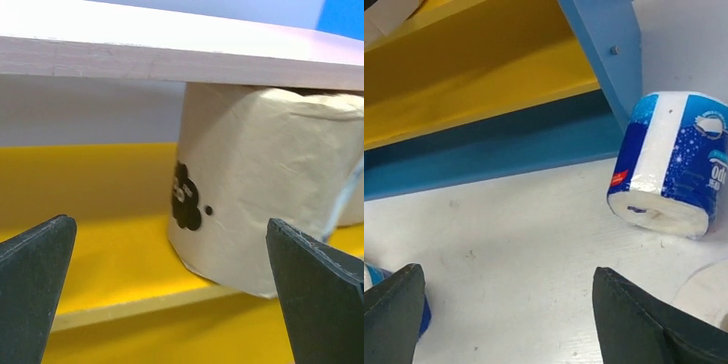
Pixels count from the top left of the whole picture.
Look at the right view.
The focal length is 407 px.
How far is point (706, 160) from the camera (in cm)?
36.2
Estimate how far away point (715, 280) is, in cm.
31.0
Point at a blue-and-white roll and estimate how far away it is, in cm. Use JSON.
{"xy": [674, 159], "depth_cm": 36.0}
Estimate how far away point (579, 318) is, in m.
0.458
